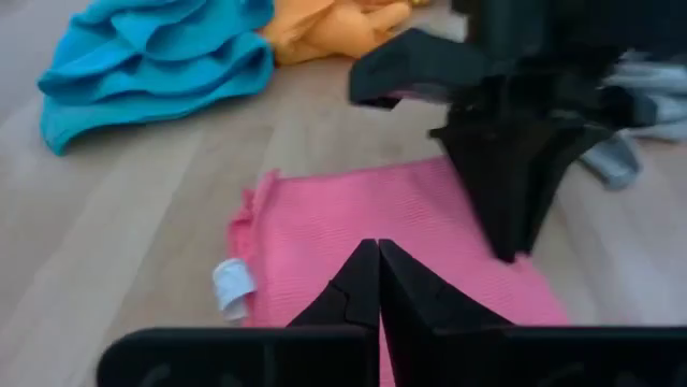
Which one is more distant from the lens: the surface at (x=625, y=309) or the surface at (x=666, y=129)? Answer in a sentence.
Answer: The surface at (x=666, y=129) is further.
how far is it the surface at (x=594, y=194) to the surface at (x=273, y=42)
Tell me briefly.
Answer: Around 10.4 inches.
Distance of the surface at (x=31, y=148) from the lens? Tell me briefly.
Answer: Approximately 8.9 inches.
Find the distance between the surface at (x=214, y=183) and the camera. Tell me briefly.
Answer: Approximately 8.5 inches.
From the camera's point of view, is the surface at (x=273, y=42) or the surface at (x=594, y=194) farther away? Tell me briefly.
Answer: The surface at (x=273, y=42).
Depth estimate for the surface at (x=230, y=148), please. Tell me briefly.
Answer: Somewhere near 9.3 inches.
